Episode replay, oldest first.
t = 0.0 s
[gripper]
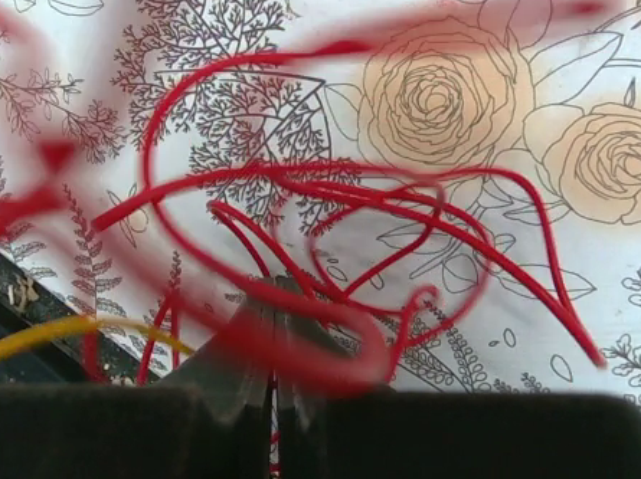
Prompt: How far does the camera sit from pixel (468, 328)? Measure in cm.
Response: 14

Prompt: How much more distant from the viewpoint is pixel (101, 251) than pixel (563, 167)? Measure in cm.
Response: 4

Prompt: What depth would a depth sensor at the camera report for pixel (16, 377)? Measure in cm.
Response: 19

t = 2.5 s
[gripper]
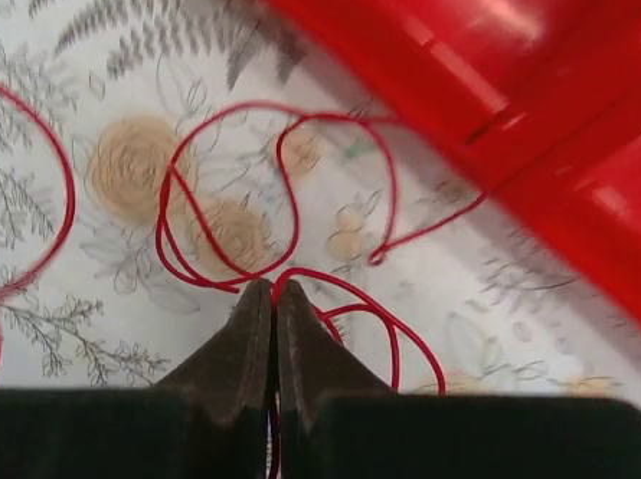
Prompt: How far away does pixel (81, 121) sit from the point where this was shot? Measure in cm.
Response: 20

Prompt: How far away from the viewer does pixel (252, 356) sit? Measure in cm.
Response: 9

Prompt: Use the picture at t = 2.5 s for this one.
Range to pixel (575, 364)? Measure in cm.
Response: 21

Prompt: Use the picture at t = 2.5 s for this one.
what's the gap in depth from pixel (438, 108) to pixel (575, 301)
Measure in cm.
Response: 4

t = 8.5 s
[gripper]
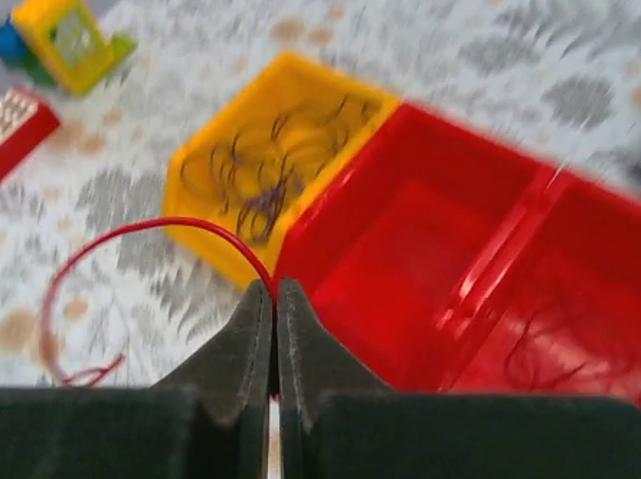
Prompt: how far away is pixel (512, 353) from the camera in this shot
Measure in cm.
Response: 39

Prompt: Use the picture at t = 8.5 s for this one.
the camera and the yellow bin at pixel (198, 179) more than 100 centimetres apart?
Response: no

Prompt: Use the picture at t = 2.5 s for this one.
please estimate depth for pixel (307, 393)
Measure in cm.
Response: 8

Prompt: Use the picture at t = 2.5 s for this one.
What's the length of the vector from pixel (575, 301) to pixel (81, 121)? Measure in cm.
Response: 19

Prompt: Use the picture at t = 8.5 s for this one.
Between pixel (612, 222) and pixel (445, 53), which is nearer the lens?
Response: pixel (612, 222)

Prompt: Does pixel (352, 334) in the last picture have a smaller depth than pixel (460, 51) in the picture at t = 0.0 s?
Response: no

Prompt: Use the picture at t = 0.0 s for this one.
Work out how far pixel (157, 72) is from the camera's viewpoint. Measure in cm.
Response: 16

